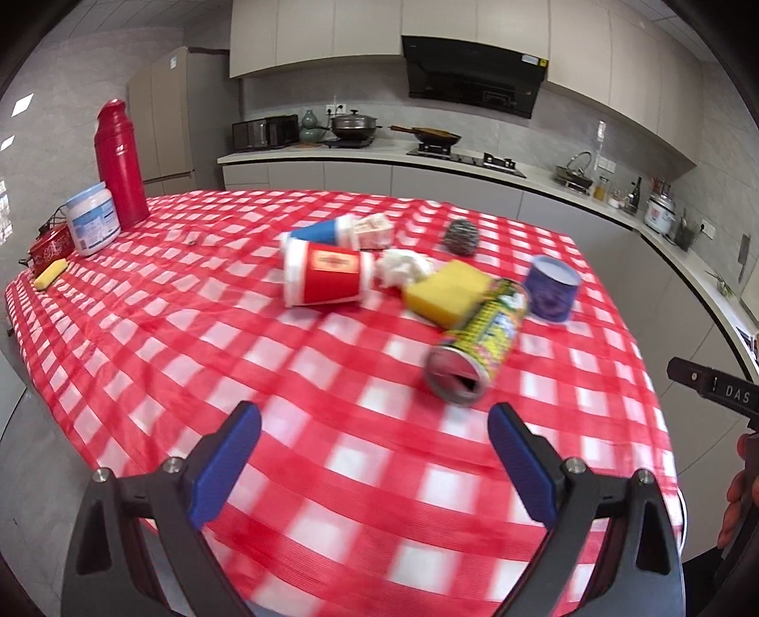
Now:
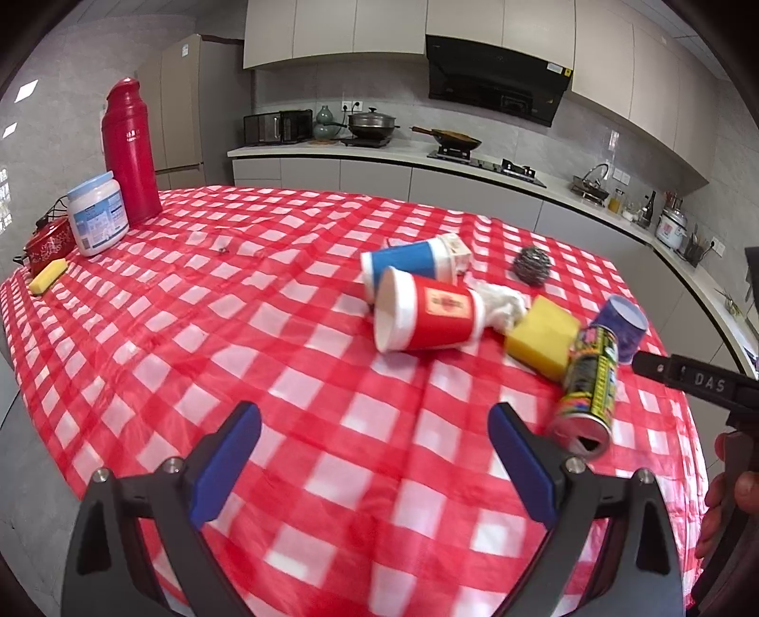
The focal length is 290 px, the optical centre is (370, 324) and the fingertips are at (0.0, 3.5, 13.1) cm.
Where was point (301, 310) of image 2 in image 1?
[238, 281]
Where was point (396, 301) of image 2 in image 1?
[286, 260]
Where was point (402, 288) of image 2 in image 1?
[293, 250]
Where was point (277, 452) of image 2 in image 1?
[193, 375]
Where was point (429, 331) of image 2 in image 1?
[317, 284]
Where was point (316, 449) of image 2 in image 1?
[221, 374]
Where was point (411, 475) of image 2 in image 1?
[280, 393]
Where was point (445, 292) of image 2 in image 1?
[335, 253]
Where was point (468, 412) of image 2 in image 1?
[351, 353]
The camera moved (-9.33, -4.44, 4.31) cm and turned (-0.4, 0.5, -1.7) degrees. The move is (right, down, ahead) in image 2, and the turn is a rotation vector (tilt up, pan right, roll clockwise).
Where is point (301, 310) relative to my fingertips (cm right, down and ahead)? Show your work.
Match in image 1: (238, 281)
Lens distortion: too large to triangulate
Depth ≈ 27.9 cm
Right of the camera ≈ -6.8 cm
Down from the camera ≈ -1.4 cm
From the fingertips = (right, down, depth) − fingertips = (-6.8, -1.4, 27.9) − (0.0, 3.5, 13.1) = (-6.8, -4.9, 14.8) cm
Between the fingers? no
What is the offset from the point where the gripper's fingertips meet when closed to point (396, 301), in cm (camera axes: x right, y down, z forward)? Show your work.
Match in image 1: (286, 260)
Lens distortion: small
With the camera's turn undone = (286, 260) rotated by (0.4, -0.5, 1.7) degrees = (285, 255)
Parallax in x = 285 − 396 = -111 px
Pixels from centre = 285 − 370 = -85 px
Depth = (focal length × move right − pixels from centre × move ahead) ÷ parallax = (290 × (-9.33) − (-85) × 4.31) ÷ (-111) = (-2705.7 − (-366.35)) ÷ (-111) = -2339.35 ÷ (-111) = 21.1 cm
Right of the camera = (x − centre x) × depth ÷ focal length = (396 − 370) × 21.1 ÷ 290 = 1.9 cm
Down from the camera = (y − centre y) × depth ÷ focal length = (301 − 324) × 21.1 ÷ 290 = -1.7 cm
From the fingertips = (right, down, depth) − fingertips = (1.9, -1.7, 21.1) − (0.0, 3.5, 13.1) = (1.9, -5.2, 8.0) cm
Between the fingers? no
